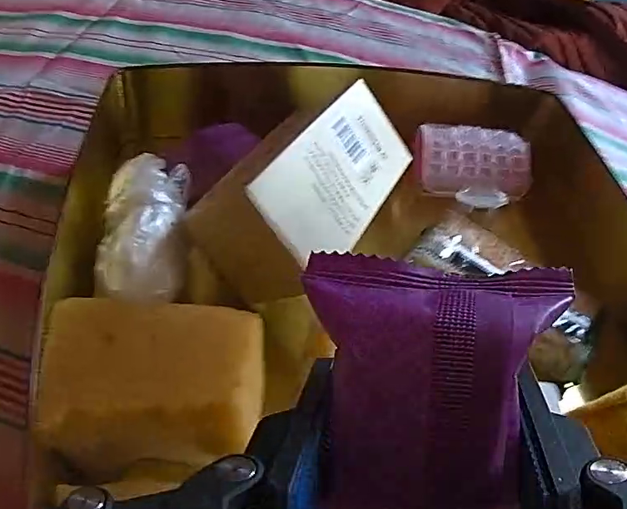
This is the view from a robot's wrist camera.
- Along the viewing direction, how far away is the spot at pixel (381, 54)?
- 0.384 meters
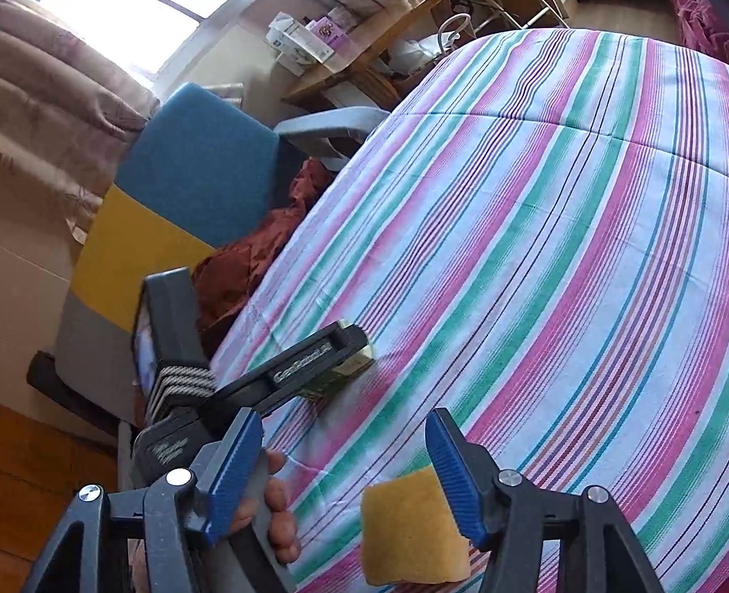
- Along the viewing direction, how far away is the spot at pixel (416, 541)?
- 0.121 meters
